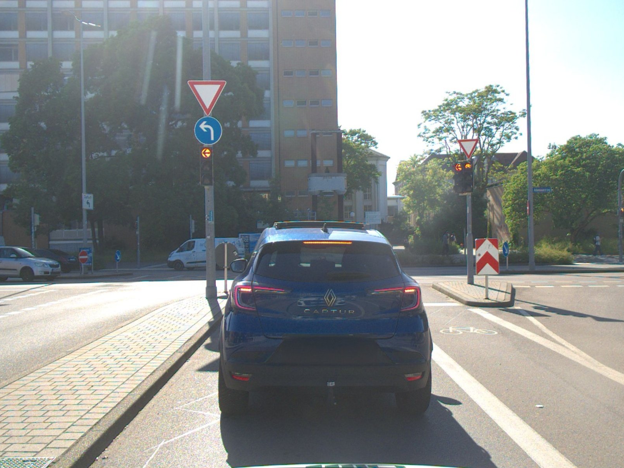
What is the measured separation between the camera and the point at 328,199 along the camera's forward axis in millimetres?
68737

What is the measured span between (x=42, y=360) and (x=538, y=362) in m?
6.02

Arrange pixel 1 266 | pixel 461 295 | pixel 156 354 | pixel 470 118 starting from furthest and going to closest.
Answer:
1. pixel 470 118
2. pixel 1 266
3. pixel 461 295
4. pixel 156 354

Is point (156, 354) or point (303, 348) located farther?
point (156, 354)

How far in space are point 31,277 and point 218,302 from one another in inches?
683

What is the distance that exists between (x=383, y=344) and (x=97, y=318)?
834 centimetres

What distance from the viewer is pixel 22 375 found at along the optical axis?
685 centimetres

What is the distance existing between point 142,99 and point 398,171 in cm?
3836

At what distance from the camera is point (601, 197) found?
41.0m

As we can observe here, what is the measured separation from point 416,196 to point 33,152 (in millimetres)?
43815

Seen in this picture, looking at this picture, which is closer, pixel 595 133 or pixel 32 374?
pixel 32 374

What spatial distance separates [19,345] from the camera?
29.2 feet

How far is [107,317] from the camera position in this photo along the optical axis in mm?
11873

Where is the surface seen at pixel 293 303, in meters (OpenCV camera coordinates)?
(-0.14, 0.51, 4.84)

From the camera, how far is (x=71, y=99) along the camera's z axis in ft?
163

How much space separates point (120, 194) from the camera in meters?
49.3

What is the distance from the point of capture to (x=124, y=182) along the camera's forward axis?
162ft

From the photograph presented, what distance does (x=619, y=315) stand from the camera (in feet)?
38.0

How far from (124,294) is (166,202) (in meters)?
34.3

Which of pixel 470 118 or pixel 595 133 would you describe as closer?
pixel 595 133

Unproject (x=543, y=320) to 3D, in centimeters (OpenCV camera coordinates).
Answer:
(402, 144, 1091)

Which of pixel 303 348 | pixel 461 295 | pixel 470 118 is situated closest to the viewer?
pixel 303 348

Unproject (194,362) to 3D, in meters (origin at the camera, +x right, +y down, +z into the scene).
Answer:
(-1.39, 1.43, 7.44)
